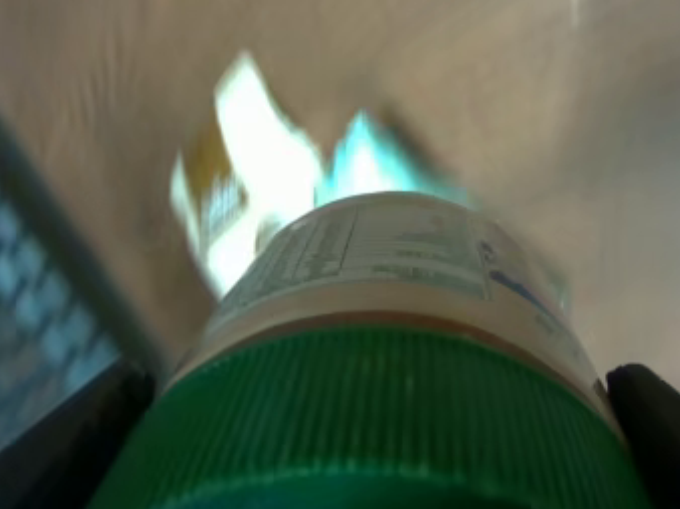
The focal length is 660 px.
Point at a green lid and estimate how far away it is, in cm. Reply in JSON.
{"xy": [351, 423], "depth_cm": 6.0}
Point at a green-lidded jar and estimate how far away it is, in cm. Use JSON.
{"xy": [383, 397], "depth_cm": 6.4}
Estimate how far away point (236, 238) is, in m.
0.395
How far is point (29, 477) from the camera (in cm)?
6.0
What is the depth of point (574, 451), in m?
0.066
